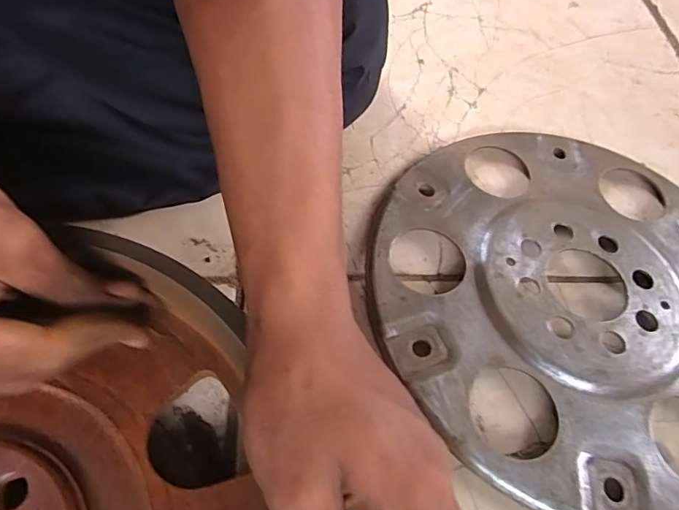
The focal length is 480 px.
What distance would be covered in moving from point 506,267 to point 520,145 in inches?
4.54

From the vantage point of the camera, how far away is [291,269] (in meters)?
0.18

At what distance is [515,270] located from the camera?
0.989 ft

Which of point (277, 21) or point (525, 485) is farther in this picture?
point (525, 485)

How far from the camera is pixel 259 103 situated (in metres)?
0.19

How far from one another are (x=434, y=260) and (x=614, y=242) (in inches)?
4.69

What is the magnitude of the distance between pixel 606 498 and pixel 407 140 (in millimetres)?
258

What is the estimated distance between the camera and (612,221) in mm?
338

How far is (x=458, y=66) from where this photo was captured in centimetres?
42.2

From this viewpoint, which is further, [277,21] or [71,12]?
[71,12]

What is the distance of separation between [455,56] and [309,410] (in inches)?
14.50

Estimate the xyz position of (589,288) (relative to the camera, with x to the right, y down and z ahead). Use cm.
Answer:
(16.3, 2.2, 31.8)

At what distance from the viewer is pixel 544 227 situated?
12.70 inches

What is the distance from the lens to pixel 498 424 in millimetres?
264

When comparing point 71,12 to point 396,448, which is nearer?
point 396,448

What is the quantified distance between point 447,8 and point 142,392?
1.437ft

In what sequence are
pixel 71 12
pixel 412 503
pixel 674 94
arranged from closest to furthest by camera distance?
1. pixel 412 503
2. pixel 71 12
3. pixel 674 94

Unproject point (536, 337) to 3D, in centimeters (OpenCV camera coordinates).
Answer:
(11.3, 4.8, 27.9)

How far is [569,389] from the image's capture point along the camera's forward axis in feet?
0.88

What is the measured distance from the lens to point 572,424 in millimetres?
258

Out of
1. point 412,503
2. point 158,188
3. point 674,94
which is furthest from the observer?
point 674,94

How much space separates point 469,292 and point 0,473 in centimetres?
25.5

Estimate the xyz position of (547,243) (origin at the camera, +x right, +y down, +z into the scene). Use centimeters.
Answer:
(13.4, -0.7, 31.4)
